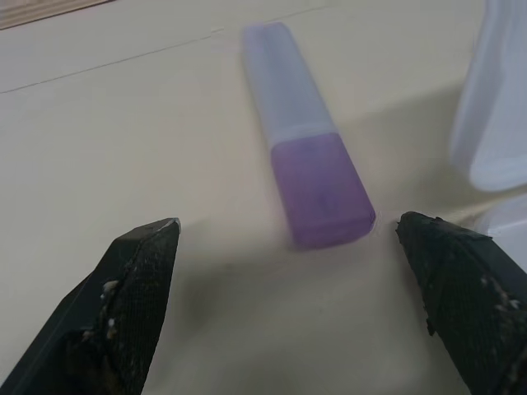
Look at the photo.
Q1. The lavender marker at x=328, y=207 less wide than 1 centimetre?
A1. No

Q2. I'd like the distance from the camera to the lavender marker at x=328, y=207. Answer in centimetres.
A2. 10.0 centimetres

